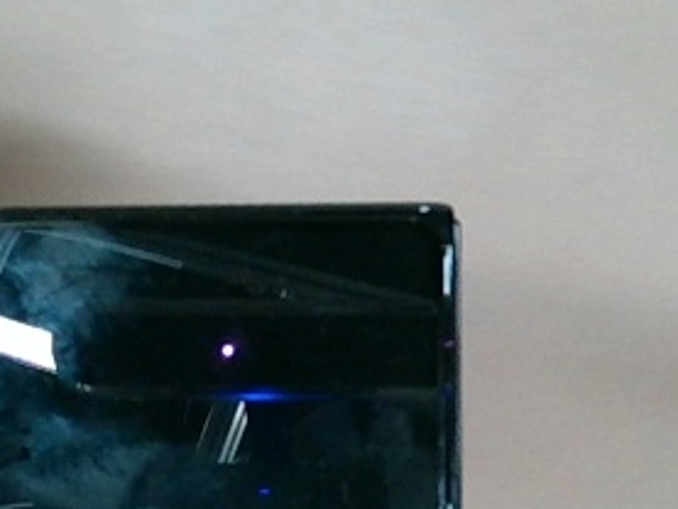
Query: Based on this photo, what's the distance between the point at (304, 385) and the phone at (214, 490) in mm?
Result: 20
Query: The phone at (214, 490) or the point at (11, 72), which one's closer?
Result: phone at (214, 490)
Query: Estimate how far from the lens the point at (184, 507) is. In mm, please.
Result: 129
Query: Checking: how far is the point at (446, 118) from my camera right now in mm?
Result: 268
